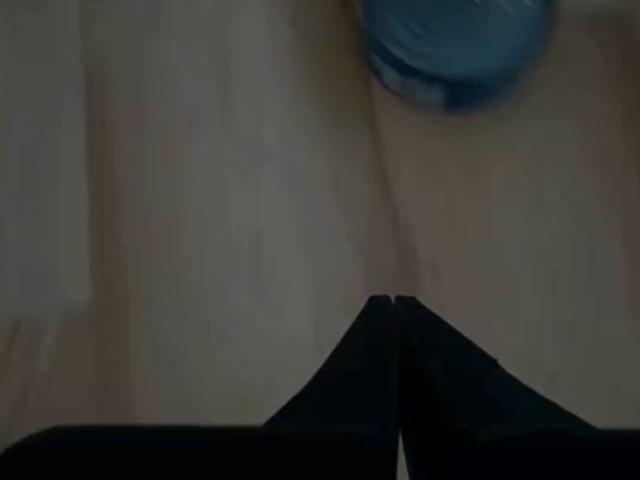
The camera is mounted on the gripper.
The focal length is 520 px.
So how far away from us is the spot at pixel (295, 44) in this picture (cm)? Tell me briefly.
25.5 centimeters or so.
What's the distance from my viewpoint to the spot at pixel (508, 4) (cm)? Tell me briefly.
21.7 centimeters.
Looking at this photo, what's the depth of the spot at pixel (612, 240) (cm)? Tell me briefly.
About 22.2 centimeters.
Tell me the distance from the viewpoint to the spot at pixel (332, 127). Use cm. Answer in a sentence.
The spot at pixel (332, 127) sits about 24.2 centimeters away.
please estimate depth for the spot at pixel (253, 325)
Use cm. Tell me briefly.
Depth: 22.1 centimeters.
